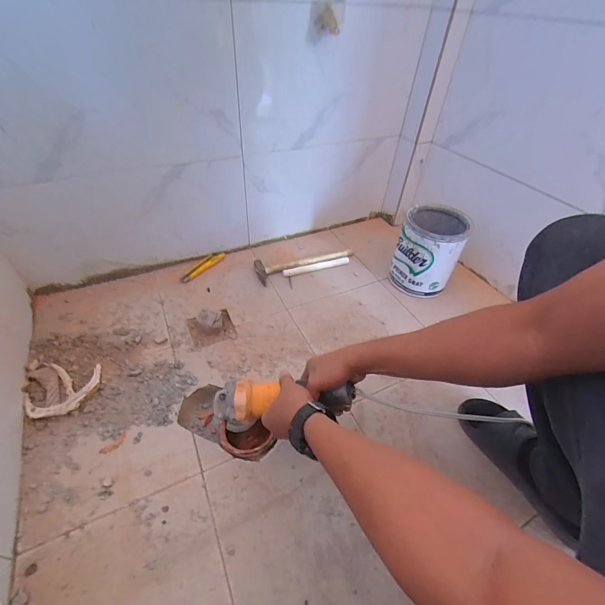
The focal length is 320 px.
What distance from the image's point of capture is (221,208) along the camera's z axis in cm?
97.7

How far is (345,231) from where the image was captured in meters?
1.171

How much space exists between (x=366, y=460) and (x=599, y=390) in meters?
0.277

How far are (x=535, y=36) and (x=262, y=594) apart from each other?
1.267m

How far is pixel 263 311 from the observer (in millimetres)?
859

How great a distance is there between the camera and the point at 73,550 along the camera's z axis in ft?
1.575

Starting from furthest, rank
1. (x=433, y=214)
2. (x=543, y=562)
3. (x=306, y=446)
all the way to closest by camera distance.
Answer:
1. (x=433, y=214)
2. (x=306, y=446)
3. (x=543, y=562)

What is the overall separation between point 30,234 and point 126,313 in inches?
11.43

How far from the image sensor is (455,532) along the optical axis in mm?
236

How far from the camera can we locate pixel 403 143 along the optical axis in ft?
3.420

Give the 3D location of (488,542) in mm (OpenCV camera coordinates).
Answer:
(129, 166, 225)

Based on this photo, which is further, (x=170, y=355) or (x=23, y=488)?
(x=170, y=355)

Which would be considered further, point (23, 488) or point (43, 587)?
point (23, 488)

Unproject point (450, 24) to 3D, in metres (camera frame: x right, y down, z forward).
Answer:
(0.353, -0.662, 0.754)

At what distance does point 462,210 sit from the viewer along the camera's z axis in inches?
37.54

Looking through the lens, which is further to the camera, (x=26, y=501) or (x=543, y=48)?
(x=543, y=48)

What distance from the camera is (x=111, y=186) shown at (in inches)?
31.01

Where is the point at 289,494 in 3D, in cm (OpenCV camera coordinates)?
(-2.3, 32.4, 54.4)

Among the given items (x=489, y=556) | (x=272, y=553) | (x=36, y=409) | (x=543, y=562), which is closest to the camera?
(x=543, y=562)

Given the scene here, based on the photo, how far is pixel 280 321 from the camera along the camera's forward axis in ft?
2.715

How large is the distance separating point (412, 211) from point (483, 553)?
0.809 meters

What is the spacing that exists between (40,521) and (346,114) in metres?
1.155

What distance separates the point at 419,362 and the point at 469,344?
0.231 ft
